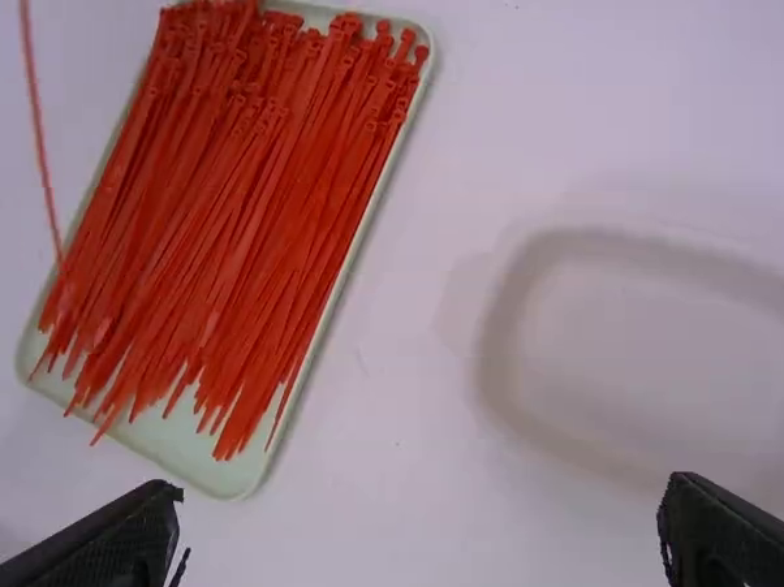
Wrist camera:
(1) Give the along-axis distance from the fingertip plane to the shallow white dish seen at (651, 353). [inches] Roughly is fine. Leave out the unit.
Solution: 7
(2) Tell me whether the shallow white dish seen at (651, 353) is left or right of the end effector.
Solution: right
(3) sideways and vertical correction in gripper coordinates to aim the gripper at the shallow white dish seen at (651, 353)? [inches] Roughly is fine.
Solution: 5 to the right and 3 down
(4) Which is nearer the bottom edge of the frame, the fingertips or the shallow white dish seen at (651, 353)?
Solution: the fingertips
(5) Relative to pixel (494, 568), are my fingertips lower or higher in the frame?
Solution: higher
